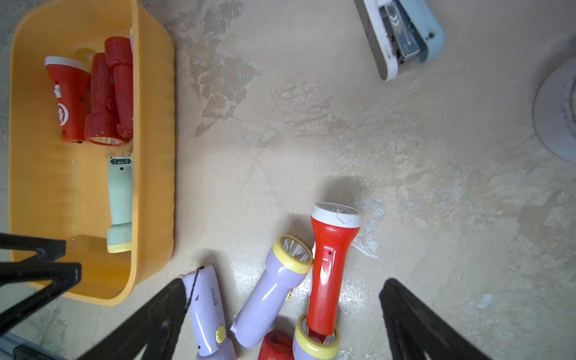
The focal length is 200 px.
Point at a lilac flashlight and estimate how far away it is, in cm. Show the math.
Pixel: (289, 259)
Endpoints: (239, 343), (300, 241)
Apparent size = sqrt((300 - 239)^2 + (343 - 241)^2) = 119 px
Physical size ≈ 12.9 cm
Distance = focal length * physical size / apparent size = 200 * 12.9 / 119 = 21.7 cm
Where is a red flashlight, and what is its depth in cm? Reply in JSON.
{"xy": [117, 45], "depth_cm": 26.6}
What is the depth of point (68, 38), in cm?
31.5
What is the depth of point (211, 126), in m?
0.276
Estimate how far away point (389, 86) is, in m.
0.212
